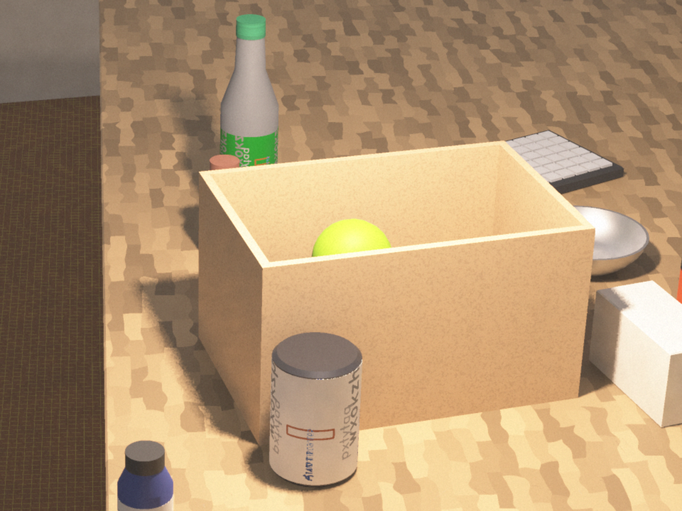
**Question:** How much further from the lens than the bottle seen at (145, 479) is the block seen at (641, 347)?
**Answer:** 0.26m behind.

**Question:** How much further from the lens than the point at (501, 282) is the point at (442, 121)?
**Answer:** 0.67m behind.

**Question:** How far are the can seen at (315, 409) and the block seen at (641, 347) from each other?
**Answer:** roughly 0.33m

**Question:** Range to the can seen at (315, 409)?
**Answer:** Around 1.52m.

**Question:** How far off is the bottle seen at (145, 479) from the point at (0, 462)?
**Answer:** Somewhere around 1.78m.

